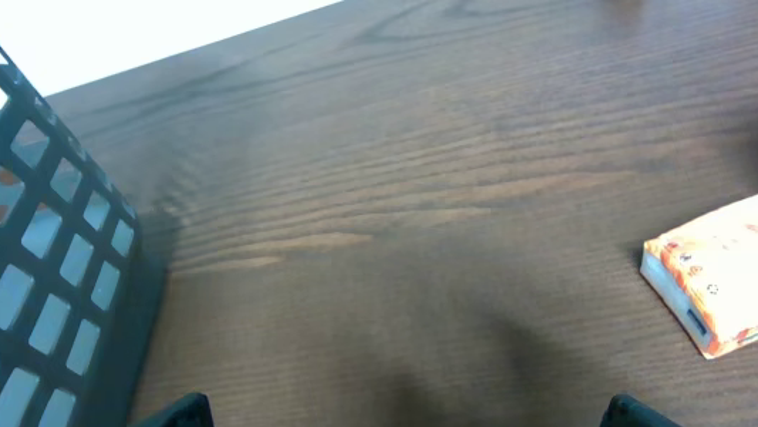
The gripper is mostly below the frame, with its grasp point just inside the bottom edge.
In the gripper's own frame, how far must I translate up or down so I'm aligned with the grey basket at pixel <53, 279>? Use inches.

Down by 1.2 in

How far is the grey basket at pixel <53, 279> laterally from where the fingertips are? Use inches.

Left by 6.3 in

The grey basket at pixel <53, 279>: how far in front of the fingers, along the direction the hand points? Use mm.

113 mm

